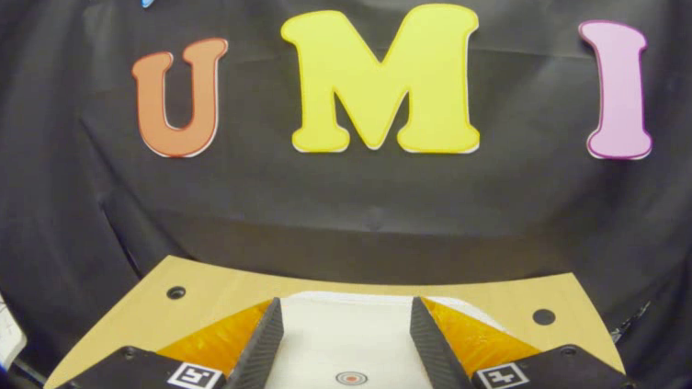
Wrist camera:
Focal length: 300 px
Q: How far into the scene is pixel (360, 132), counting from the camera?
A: Estimated at 52.9 cm.
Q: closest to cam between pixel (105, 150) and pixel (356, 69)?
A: Pixel (356, 69) is in front.
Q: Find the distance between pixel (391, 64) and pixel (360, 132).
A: My estimate is 15.2 cm.
